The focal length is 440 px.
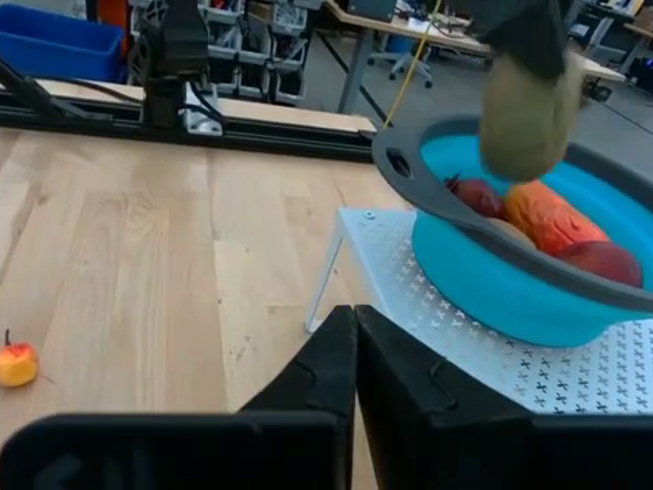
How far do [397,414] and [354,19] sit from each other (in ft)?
7.330

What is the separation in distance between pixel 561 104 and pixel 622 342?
0.584 feet

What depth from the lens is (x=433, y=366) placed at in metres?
0.072

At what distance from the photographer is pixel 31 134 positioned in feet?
1.806

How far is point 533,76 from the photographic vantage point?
22.5 centimetres

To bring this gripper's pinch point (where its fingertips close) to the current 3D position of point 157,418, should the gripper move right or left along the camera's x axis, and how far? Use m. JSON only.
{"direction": "left", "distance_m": 0.020}

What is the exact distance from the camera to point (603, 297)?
0.209 meters

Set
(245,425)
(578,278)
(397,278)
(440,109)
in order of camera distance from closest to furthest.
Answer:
(245,425) → (578,278) → (397,278) → (440,109)

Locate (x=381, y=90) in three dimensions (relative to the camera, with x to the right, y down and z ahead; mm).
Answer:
(443, -1256, 3596)

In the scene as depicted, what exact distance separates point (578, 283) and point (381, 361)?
0.168 metres

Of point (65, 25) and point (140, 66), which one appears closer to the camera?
point (140, 66)

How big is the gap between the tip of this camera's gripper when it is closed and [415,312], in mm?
177

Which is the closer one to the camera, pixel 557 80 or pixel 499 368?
pixel 557 80

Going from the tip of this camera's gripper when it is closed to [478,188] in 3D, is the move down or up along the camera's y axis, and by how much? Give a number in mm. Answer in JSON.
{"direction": "up", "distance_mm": 60}

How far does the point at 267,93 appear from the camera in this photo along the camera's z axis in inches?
87.11

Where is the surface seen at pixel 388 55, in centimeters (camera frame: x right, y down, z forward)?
(56.7, -175.6, 408.6)

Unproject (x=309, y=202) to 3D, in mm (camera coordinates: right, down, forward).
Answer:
(-24, -58, 595)

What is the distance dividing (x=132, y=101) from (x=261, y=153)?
219 mm

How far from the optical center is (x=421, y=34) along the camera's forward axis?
2073 millimetres

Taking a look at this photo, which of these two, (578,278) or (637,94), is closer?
(578,278)

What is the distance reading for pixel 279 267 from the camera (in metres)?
0.480

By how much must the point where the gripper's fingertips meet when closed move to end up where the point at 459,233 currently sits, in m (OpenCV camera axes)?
(0.064, -0.025, 0.127)

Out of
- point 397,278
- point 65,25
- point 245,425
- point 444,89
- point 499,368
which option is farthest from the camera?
point 444,89

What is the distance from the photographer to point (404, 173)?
0.808 feet

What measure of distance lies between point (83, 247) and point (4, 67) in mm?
273

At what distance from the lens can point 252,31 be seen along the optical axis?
6.870 feet

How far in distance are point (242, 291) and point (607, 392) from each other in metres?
0.309
